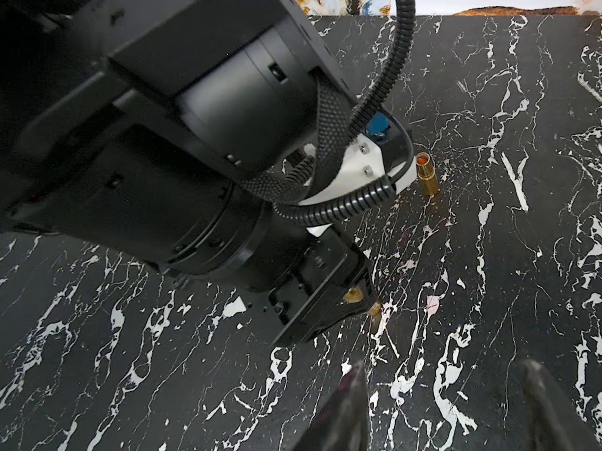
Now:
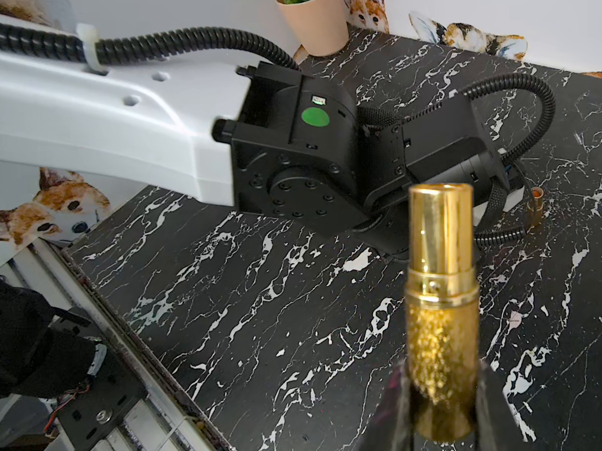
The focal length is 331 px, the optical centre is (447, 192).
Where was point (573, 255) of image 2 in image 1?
[479, 213]
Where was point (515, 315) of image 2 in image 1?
[431, 299]
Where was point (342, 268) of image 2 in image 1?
[223, 315]
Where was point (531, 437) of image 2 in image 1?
[472, 427]
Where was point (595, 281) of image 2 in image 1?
[505, 234]
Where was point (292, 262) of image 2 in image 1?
[156, 330]
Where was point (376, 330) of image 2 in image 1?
[279, 374]
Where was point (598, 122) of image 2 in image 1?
[478, 63]
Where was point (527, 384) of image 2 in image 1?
[457, 371]
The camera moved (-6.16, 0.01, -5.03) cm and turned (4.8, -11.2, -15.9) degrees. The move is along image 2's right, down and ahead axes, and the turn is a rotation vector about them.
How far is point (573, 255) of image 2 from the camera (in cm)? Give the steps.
Same point in image 1: (479, 213)
Lens distortion: small
Corrected for the turn = (479, 213) rotated by (-4.8, 11.2, 15.9) degrees = (535, 260)
Shift in x = 535 − 573 = -38 px
Pixels from centre = 535 − 447 = 88 px
Depth = (focal length × move right − pixels from centre × move ahead) ÷ shift = (331 × (-6.16) − 88 × (-5.03)) ÷ (-38) = (-2038.96 − (-442.64)) ÷ (-38) = -1596.32 ÷ (-38) = 42.0 cm
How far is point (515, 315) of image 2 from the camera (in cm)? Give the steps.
Same point in image 1: (431, 299)
Lens distortion: small, but non-square pixels can throw off triangulation
Depth ≈ 37.9 cm
